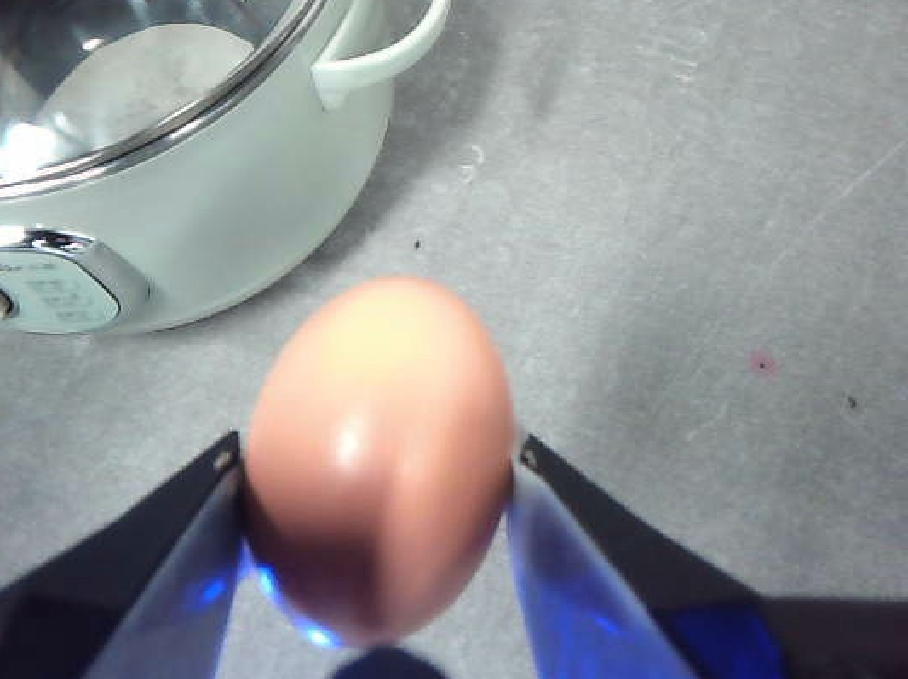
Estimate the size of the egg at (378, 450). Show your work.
Real size ≈ 5.5 cm
Edges: (362, 646), (394, 278)
Size in pixels = √((394 - 362)² + (646 - 278)²) = 369 px
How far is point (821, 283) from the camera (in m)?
0.343
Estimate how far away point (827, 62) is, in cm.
38.7
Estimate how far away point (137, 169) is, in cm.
24.4
